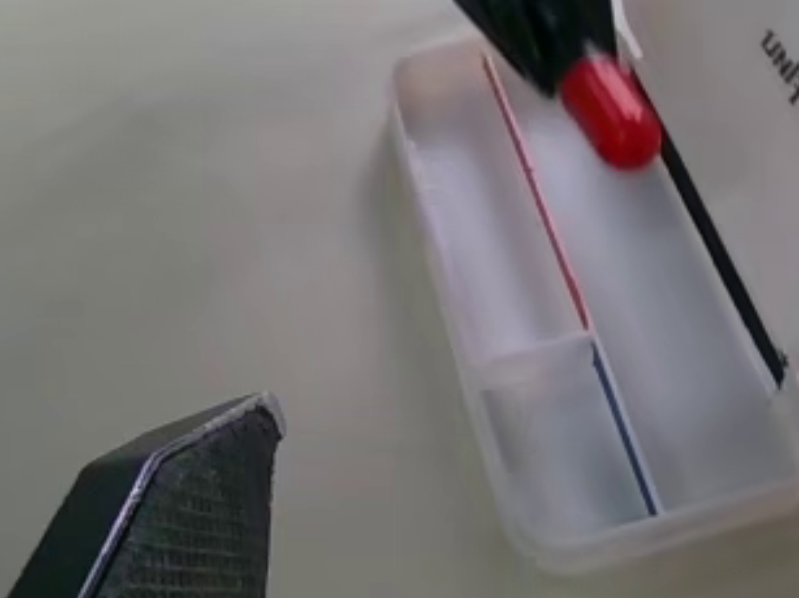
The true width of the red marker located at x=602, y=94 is 19 millimeters.
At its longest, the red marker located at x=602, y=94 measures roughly 32 millimeters.
